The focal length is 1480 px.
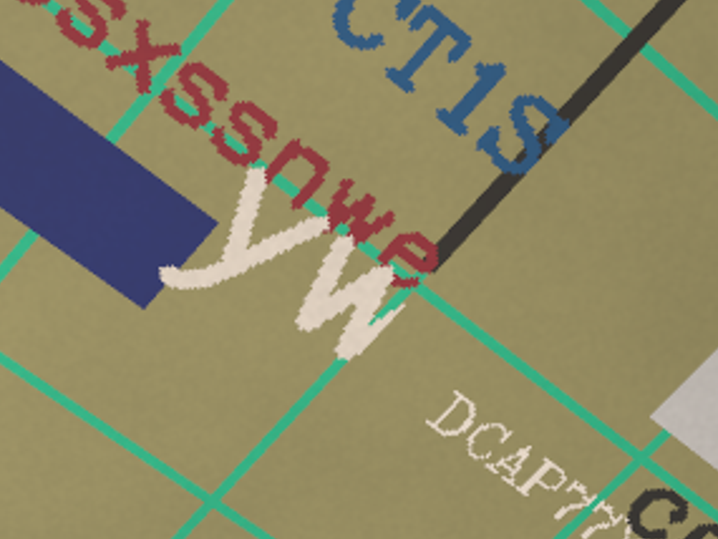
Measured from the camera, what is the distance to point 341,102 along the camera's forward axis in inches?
4.62

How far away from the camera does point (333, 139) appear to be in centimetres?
11.9

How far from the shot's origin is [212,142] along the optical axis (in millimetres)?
118

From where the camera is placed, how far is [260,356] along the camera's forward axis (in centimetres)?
12.6

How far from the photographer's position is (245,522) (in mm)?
132
